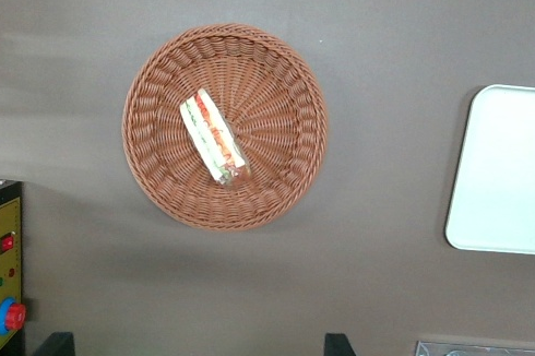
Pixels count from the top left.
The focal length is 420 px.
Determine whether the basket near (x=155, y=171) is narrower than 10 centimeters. No.
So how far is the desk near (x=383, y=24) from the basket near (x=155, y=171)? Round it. Approximately 40 centimeters.
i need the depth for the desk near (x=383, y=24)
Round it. Approximately 62 centimeters.
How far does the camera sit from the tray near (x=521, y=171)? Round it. Approximately 68 centimeters.
